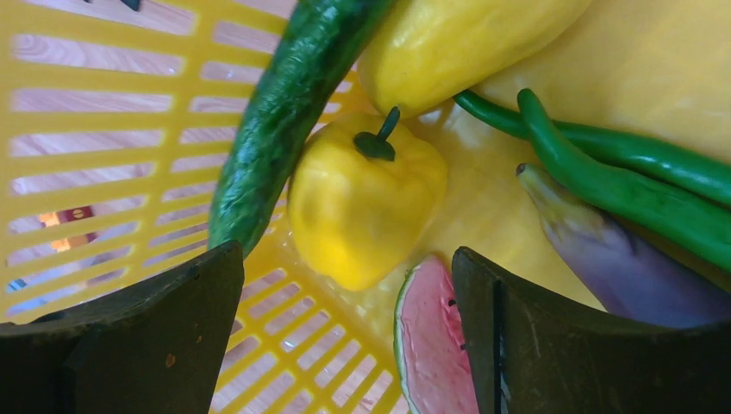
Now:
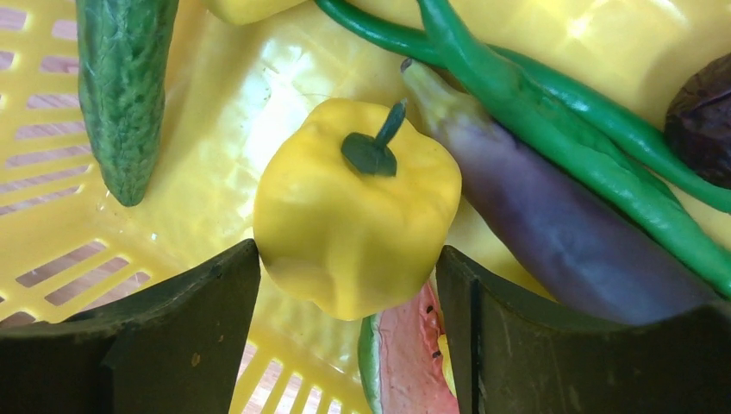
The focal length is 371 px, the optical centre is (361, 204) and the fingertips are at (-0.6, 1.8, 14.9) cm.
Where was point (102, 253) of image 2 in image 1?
[283, 279]
